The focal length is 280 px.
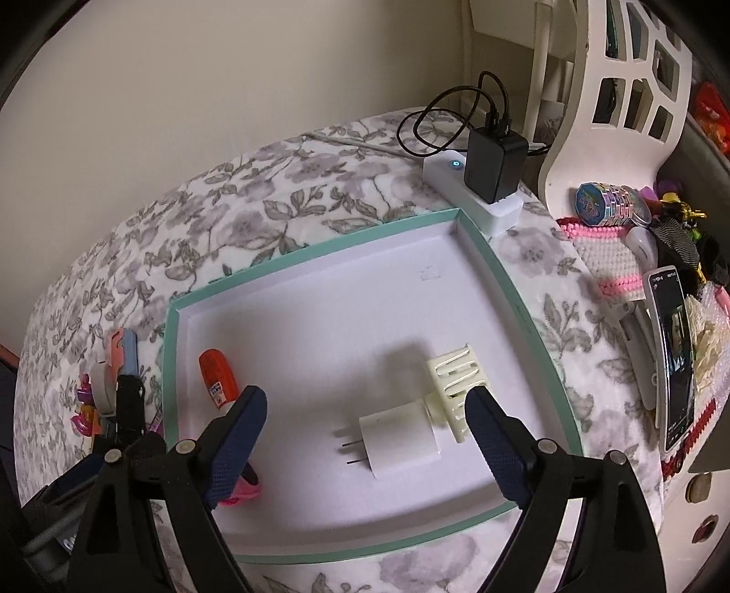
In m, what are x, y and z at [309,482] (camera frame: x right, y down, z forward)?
(-0.039, 0.120, 0.170)

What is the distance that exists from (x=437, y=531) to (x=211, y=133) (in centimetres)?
59.0

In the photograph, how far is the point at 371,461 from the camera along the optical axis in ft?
0.487

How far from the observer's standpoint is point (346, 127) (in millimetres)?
381

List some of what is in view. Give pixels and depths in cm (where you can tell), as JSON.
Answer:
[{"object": "black charger", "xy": [495, 161], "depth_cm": 18.8}, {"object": "shallow box lid", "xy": [471, 304], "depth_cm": 21.5}, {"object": "white plug adapter", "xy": [401, 433], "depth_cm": 15.4}, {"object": "white power strip", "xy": [474, 198], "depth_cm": 23.5}, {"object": "phone", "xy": [672, 351]}]

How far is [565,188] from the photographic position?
255 mm

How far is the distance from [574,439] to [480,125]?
47.0 centimetres

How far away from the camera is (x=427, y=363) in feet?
0.498

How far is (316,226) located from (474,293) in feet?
0.551

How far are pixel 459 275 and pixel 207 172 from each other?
450 mm

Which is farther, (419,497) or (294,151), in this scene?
(294,151)

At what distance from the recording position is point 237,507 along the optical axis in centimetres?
16.4

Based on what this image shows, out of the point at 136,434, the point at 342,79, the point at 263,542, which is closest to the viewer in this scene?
the point at 263,542

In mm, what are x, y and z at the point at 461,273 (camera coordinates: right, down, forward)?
(83, -35, 229)

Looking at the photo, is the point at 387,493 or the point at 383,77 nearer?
the point at 387,493

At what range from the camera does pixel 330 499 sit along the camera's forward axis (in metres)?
0.163

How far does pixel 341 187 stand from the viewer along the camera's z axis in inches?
11.71

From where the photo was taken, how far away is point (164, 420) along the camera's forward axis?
17.4cm
